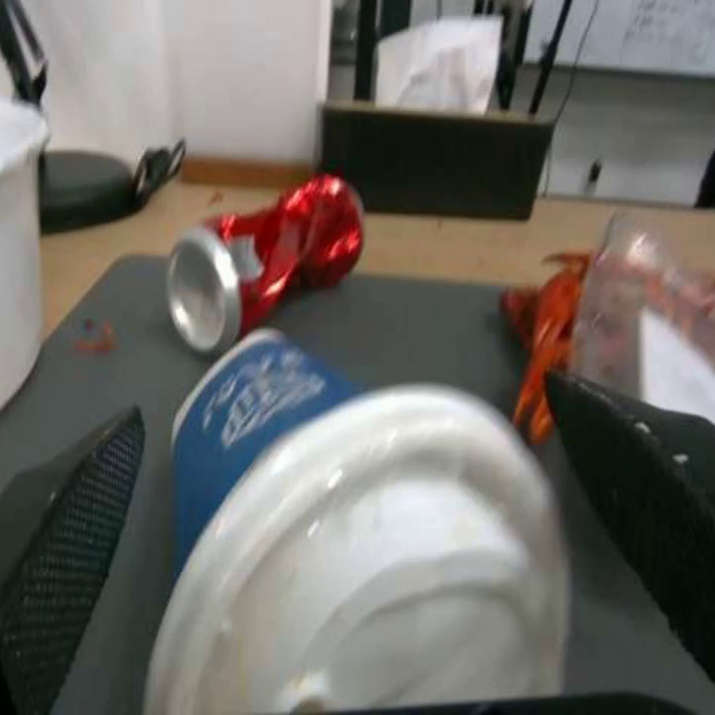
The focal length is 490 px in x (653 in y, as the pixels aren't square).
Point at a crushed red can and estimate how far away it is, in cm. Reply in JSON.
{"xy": [236, 264], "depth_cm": 26.9}
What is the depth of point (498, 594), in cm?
8.7
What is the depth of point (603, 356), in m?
0.211
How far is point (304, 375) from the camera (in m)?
0.128
